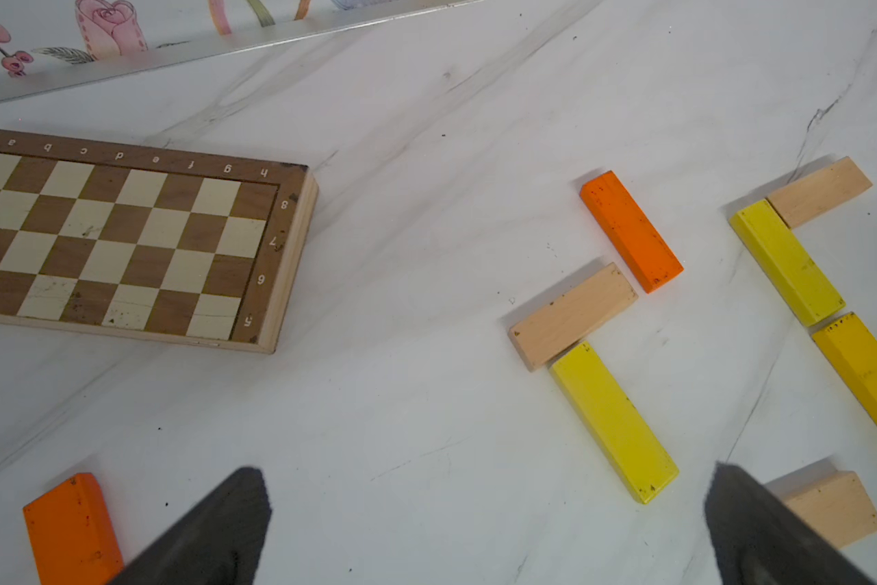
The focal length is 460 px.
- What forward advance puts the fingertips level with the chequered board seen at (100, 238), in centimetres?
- 20.1 cm
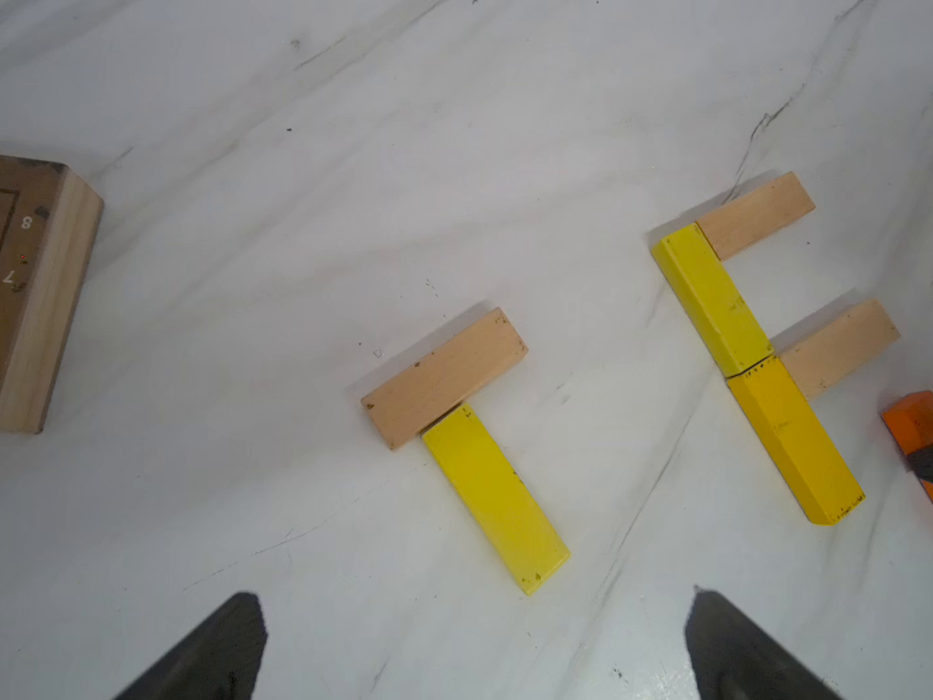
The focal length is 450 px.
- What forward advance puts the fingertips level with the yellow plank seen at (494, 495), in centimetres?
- 10.9 cm
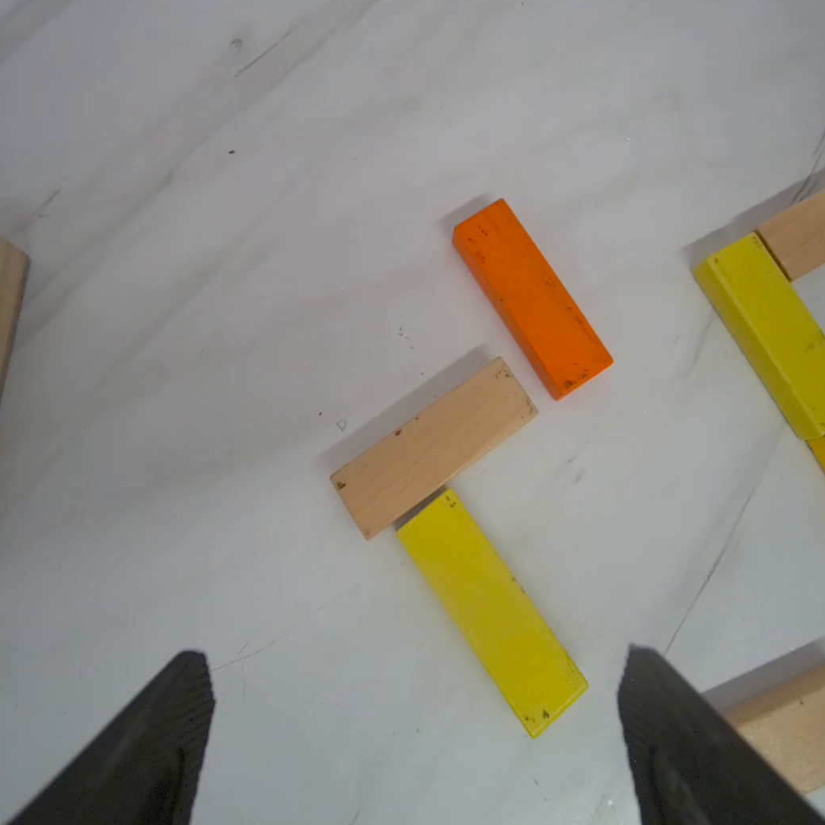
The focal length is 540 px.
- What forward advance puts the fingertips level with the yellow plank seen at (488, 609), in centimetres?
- 8.9 cm
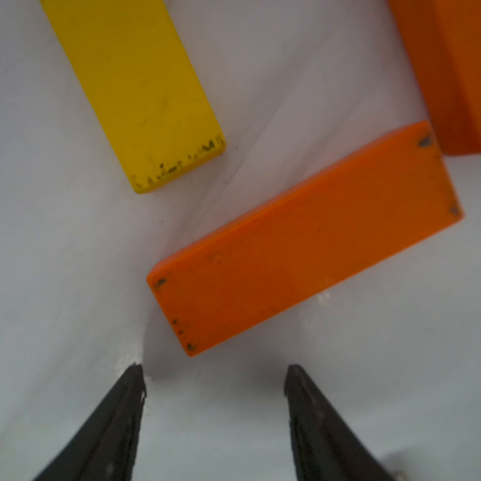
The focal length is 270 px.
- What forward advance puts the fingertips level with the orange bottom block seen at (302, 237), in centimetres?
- 1.0 cm
